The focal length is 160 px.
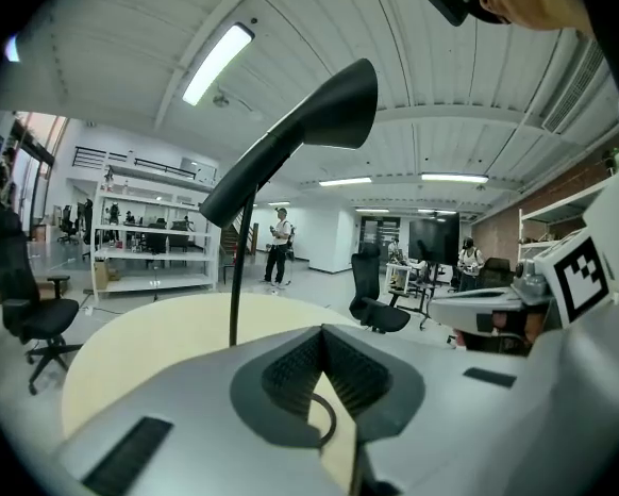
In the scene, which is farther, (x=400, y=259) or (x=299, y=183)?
(x=299, y=183)

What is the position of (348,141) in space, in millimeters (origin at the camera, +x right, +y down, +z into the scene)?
(53, -153, 200)

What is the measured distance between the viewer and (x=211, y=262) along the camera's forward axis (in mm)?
2938

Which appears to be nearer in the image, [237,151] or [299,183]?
[237,151]

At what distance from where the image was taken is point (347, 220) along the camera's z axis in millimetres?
5404

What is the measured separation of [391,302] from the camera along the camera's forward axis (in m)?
1.721

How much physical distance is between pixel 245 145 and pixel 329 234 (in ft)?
11.987

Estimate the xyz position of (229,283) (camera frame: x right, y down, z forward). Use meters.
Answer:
(-1.705, 0.754, 3.218)

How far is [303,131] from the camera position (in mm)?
184

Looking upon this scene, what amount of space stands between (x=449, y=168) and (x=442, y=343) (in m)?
3.267

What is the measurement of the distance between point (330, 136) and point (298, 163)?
12.971ft

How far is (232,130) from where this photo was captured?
242.6 cm

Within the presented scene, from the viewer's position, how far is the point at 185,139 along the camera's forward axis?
2.355 metres

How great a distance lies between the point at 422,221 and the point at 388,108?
1.917 m

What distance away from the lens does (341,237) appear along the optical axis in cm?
534.9

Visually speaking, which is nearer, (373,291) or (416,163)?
(373,291)

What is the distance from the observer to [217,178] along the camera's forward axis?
300.3cm

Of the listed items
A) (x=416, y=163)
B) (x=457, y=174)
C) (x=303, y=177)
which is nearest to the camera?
(x=457, y=174)

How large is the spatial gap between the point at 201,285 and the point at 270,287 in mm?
1409

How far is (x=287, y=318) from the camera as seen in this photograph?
2.334 ft

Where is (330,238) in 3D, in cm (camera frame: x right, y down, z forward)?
(70.3, -30.9, 542.8)

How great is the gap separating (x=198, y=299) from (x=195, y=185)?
8.574ft

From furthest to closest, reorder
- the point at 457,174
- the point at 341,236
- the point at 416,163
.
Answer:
the point at 341,236 → the point at 416,163 → the point at 457,174
